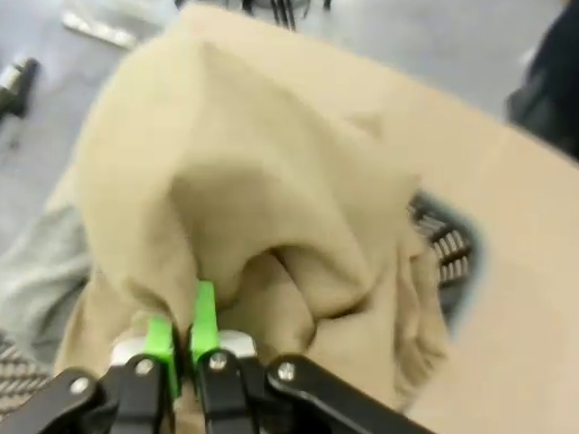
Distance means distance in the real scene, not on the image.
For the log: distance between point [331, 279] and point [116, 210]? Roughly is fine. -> 8 cm.
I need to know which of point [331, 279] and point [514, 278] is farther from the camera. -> Point [514, 278].
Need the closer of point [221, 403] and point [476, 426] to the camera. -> Point [221, 403].
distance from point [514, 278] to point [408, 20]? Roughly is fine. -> 135 cm.
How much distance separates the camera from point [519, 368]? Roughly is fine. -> 29 cm.
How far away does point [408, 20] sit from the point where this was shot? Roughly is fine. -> 138 cm.
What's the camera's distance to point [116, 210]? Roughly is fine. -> 12 cm.
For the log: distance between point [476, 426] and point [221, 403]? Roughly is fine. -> 29 cm.
